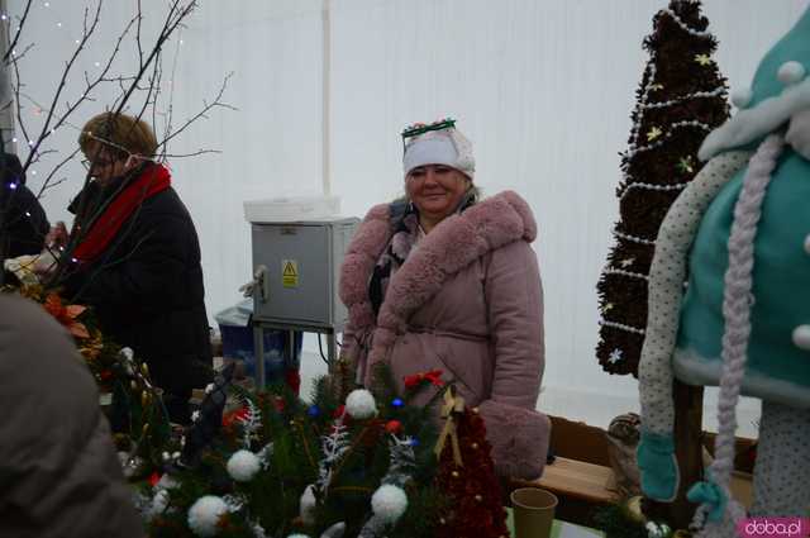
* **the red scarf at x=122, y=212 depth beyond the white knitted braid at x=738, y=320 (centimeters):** 133
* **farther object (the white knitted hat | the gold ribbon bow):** white knitted hat
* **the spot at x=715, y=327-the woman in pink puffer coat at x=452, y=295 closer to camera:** spot at x=715, y=327
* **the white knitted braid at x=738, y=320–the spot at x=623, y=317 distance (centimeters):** 114
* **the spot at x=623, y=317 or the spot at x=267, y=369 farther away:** spot at x=267, y=369
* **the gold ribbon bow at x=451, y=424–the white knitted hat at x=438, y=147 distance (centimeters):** 116
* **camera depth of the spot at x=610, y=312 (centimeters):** 287
